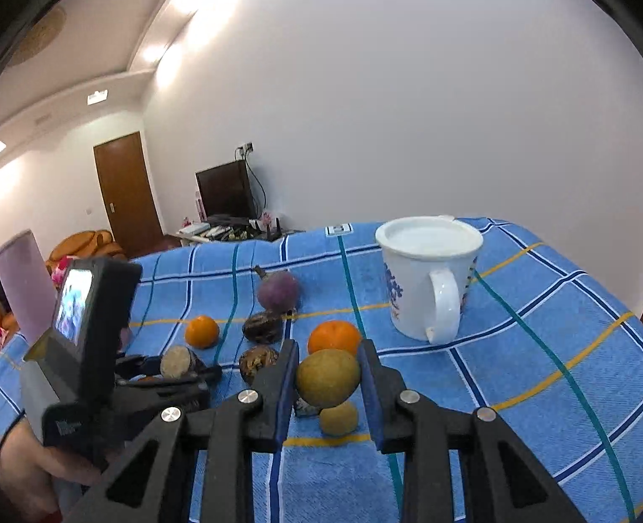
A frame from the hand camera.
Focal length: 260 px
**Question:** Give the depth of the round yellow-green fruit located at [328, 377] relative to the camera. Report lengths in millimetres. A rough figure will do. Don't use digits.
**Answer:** ninety-four millimetres

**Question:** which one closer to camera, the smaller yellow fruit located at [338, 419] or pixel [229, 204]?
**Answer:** the smaller yellow fruit located at [338, 419]

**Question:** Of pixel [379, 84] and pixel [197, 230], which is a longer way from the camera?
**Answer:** pixel [197, 230]

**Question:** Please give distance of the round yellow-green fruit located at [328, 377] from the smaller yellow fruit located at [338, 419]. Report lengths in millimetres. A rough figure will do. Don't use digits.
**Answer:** eighty-one millimetres

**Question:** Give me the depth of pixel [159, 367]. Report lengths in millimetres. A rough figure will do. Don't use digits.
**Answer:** one hundred ninety-seven millimetres

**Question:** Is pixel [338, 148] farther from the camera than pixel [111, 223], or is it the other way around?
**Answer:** pixel [111, 223]

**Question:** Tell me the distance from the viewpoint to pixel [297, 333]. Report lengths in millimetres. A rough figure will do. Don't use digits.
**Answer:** two hundred seventy millimetres

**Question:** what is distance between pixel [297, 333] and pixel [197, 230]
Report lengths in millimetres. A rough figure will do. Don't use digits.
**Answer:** two thousand two hundred four millimetres

